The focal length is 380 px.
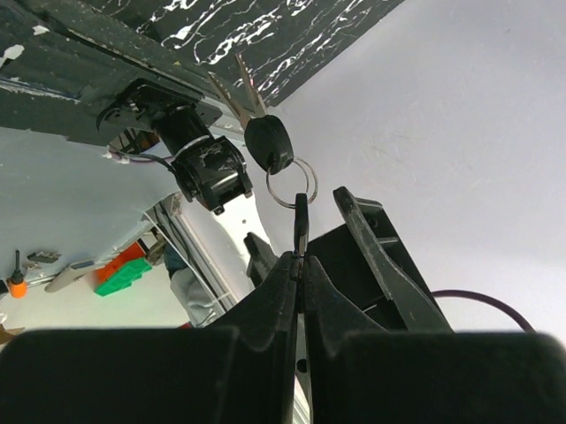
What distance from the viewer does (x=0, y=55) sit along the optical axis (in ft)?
1.050

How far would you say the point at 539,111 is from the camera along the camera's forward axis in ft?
2.085

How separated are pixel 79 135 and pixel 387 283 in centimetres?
42.6

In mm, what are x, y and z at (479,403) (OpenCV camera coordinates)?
(16, 15, 29)

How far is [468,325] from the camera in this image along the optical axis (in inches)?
27.04

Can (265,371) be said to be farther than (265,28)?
No

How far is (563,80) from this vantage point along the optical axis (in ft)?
2.039

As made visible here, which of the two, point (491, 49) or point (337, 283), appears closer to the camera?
point (337, 283)

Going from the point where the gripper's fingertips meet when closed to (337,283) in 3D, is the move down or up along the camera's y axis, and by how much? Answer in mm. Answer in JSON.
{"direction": "down", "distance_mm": 25}

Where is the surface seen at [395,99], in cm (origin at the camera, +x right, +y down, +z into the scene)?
(21.2, -21.2, 70.8)

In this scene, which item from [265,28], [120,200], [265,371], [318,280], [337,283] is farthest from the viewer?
[120,200]

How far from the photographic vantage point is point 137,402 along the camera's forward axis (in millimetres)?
31

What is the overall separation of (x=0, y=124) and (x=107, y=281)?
2.661 metres

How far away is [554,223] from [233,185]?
0.561 meters

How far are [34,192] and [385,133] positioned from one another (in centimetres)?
57.3

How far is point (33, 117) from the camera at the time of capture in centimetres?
39.8

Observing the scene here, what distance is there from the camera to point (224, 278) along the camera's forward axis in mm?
843

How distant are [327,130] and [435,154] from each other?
0.689 feet

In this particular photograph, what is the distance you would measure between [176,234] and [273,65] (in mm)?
435

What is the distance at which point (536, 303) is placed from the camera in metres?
0.654

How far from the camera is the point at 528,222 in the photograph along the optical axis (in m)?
0.653

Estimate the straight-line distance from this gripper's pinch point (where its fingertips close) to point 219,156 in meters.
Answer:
0.367

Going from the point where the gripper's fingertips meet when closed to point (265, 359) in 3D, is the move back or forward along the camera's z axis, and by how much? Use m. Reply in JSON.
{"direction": "back", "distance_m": 0.104}

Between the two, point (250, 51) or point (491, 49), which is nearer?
point (250, 51)

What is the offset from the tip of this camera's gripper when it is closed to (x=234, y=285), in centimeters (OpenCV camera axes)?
(-11.1, 14.3, 69.6)

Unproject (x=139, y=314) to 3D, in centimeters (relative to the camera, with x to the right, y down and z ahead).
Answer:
(-110.9, 79.2, 301.2)

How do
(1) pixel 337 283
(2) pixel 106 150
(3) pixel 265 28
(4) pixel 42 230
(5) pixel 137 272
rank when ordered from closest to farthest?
1. (1) pixel 337 283
2. (3) pixel 265 28
3. (2) pixel 106 150
4. (4) pixel 42 230
5. (5) pixel 137 272
